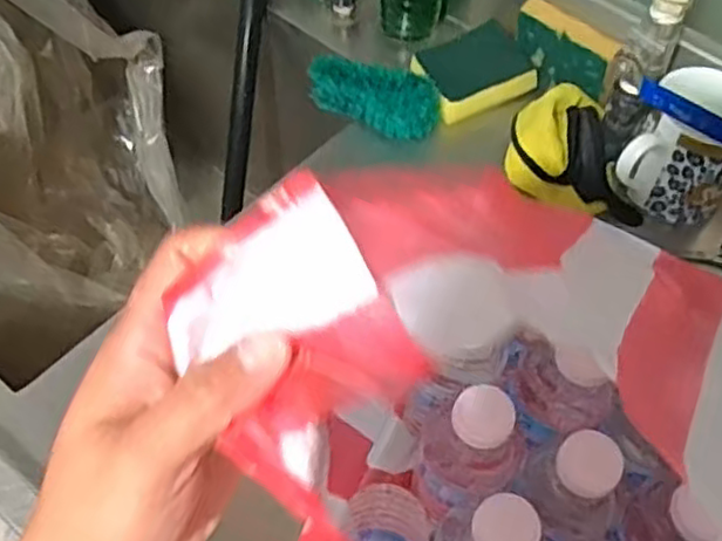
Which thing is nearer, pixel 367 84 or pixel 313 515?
pixel 313 515

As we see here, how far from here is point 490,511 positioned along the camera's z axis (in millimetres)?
368

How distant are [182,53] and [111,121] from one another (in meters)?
0.135

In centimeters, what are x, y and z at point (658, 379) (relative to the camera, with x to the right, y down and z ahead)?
(13.4, 5.0, 34.7)

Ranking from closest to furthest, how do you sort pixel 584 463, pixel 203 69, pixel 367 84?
pixel 584 463, pixel 367 84, pixel 203 69

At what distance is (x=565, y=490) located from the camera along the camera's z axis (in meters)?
0.386

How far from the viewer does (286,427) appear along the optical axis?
0.244 meters

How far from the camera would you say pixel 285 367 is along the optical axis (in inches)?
9.46

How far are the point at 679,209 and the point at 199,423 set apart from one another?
53.2cm

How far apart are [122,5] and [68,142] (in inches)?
7.97

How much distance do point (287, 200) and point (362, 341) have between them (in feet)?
0.145

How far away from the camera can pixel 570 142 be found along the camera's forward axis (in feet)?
2.157

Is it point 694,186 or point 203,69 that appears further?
point 203,69

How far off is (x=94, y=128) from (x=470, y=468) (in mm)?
843

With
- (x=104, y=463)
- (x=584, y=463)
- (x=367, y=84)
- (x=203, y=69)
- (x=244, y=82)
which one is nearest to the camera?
(x=104, y=463)

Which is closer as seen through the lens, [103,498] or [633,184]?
[103,498]

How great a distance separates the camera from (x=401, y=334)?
21.6cm

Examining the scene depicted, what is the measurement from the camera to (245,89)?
2.744 feet

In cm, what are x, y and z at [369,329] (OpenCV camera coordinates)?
(0.2, 1.6, 21.5)

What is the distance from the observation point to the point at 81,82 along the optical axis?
104.1 cm

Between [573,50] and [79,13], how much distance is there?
1.847 ft

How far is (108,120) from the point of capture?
108.8 centimetres

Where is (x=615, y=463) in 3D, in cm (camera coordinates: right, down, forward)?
(12.4, 9.4, 37.4)
